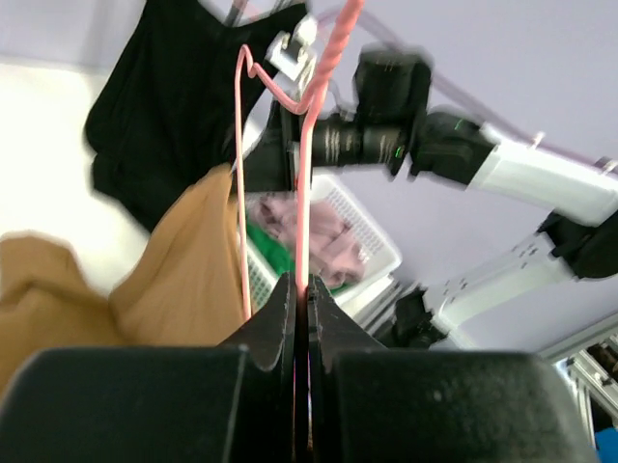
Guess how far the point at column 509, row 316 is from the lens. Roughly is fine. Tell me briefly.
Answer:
Depth: 0.84 m.
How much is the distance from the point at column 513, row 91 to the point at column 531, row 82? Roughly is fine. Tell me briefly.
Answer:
~0.03 m
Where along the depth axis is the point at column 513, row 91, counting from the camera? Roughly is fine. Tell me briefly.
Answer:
Estimated at 0.73 m.
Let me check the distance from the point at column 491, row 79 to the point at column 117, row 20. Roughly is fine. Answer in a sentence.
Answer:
My estimate is 0.74 m.
